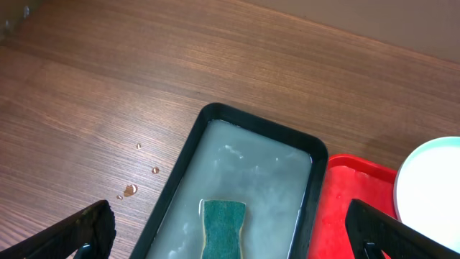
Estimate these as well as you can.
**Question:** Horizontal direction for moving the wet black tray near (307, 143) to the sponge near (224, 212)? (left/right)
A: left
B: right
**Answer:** A

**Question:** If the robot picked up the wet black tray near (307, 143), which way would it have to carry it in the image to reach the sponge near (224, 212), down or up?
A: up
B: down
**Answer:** B

